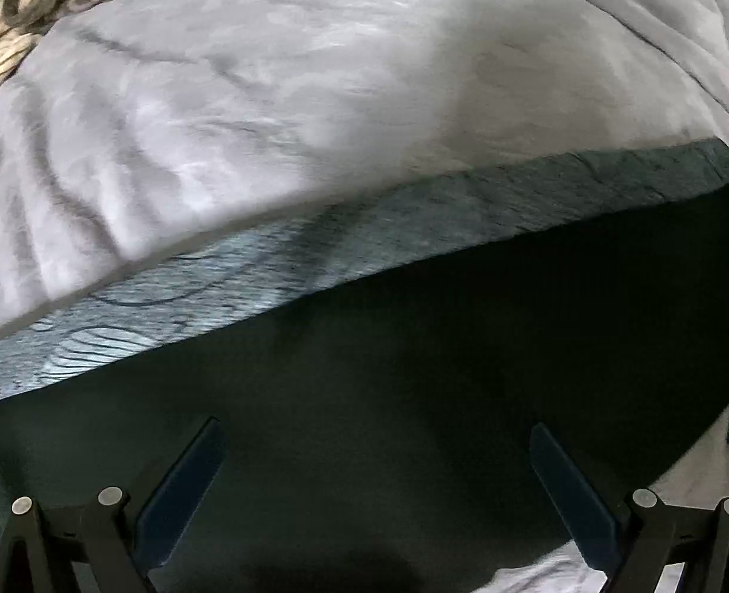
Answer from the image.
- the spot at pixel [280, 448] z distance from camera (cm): 16
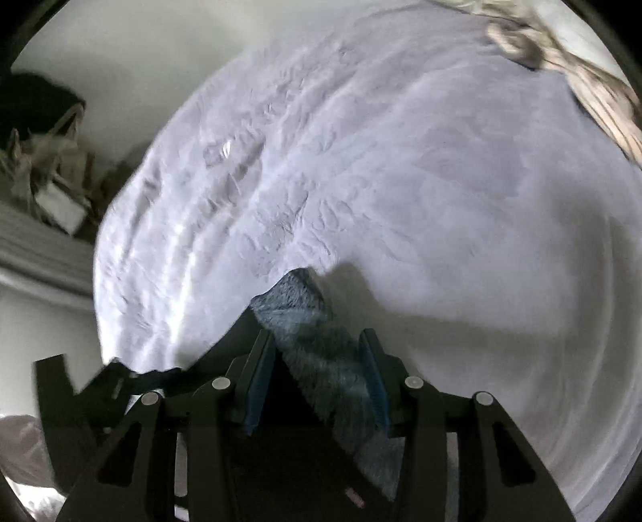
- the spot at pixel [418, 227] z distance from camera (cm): 15
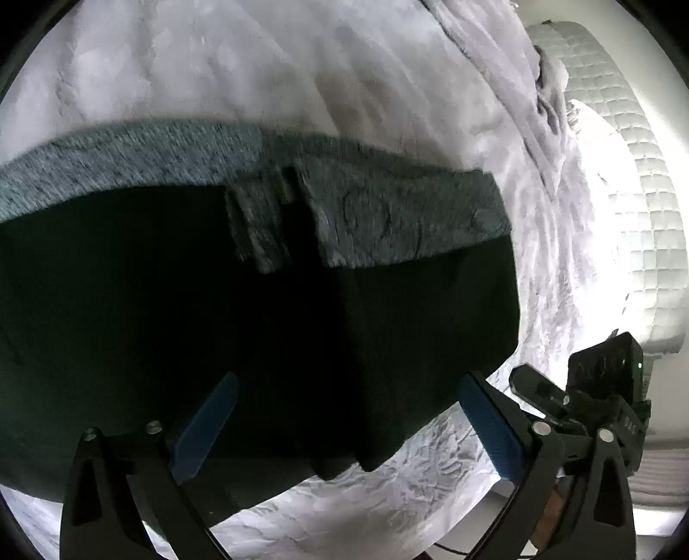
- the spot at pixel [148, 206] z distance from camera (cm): 10
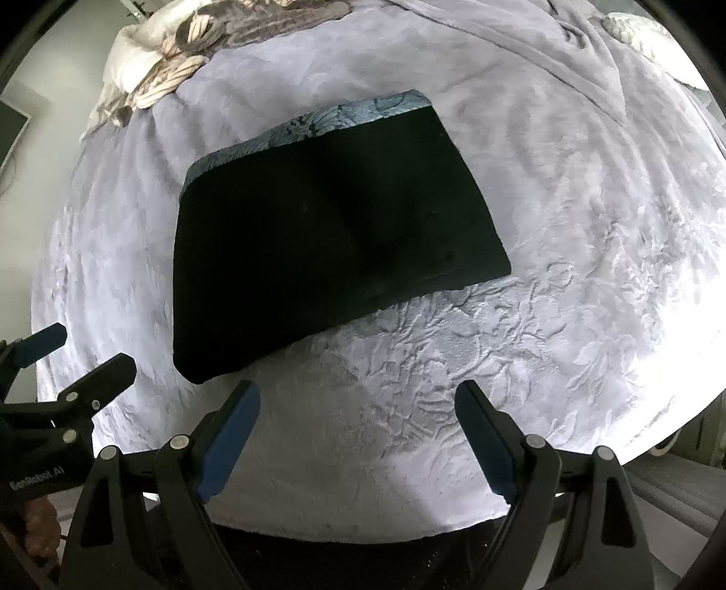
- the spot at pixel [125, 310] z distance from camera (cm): 29
